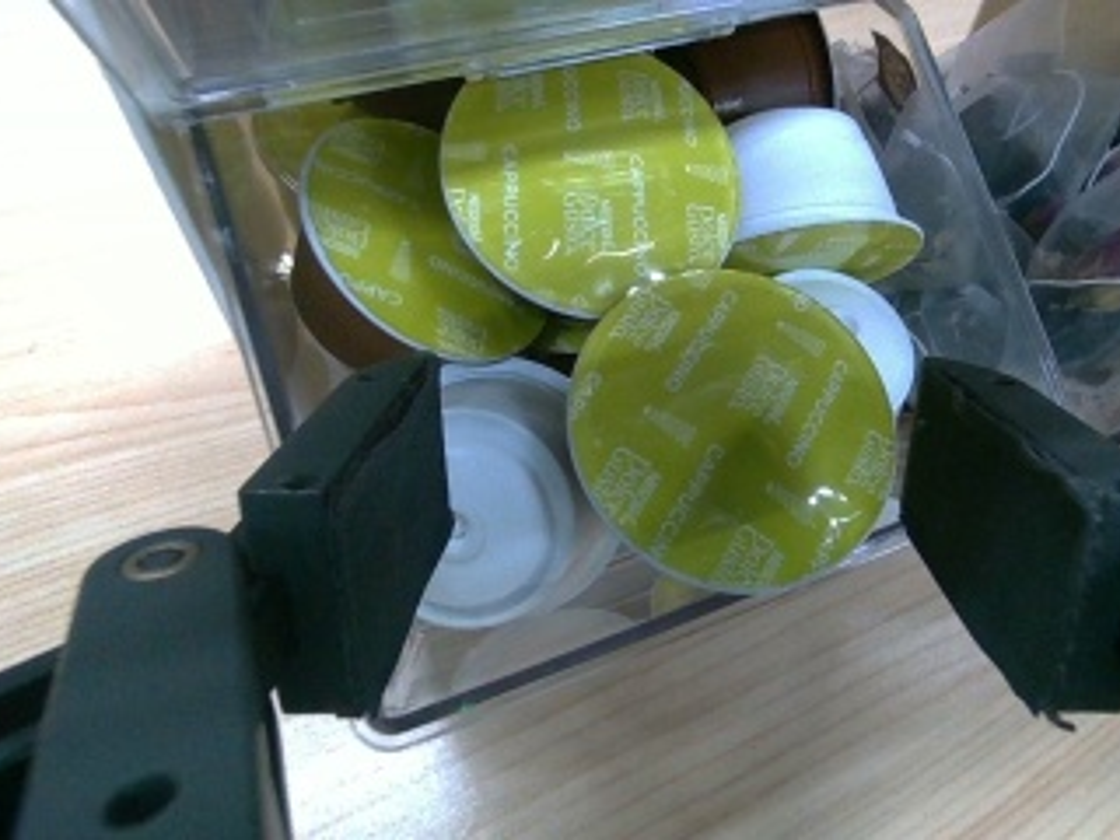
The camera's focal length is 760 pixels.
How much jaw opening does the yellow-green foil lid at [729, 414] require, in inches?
Approximately 2.0 in.
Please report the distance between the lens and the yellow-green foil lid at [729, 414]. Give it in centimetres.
Approximately 11.8 cm.
